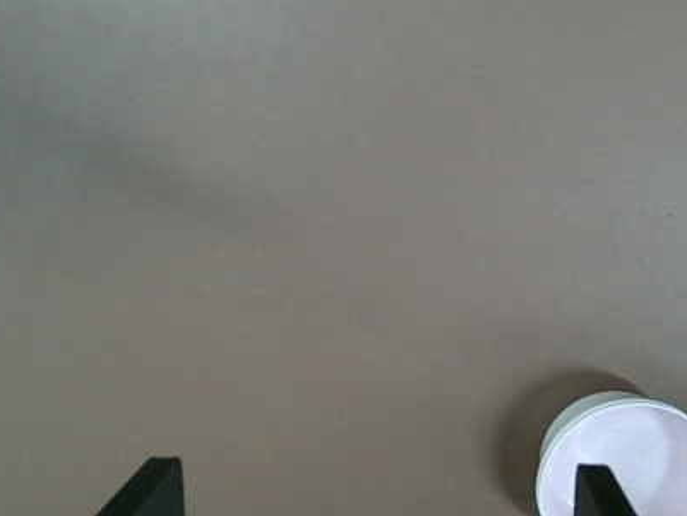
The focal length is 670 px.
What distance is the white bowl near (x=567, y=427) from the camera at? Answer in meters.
0.397

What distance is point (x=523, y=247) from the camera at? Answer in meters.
0.428

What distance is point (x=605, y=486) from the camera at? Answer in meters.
0.131

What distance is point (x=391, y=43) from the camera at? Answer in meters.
0.420

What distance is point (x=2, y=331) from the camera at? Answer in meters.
0.474

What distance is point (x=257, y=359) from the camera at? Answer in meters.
0.457

